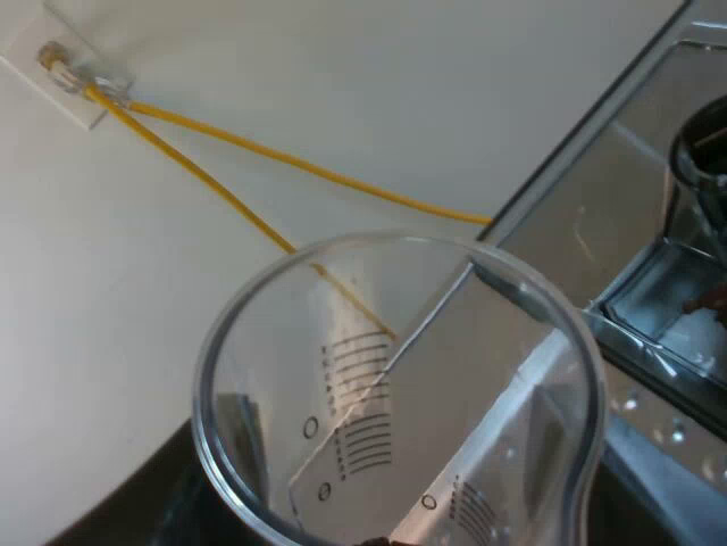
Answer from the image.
Prompt: Compute the depth of pixel column 176, row 430 in camera coordinates.
(A) 0.983 metres (B) 0.614 metres
Response: A

Prompt: Pixel column 448, row 180 vs pixel column 290, row 387, which is nearer the lens?
(A) pixel column 290, row 387 (B) pixel column 448, row 180
Response: A

Prompt: Pixel column 13, row 373 is how far from the camera?
(A) 2.574 metres (B) 1.786 metres (C) 1.240 metres (D) 0.861 metres
Response: D

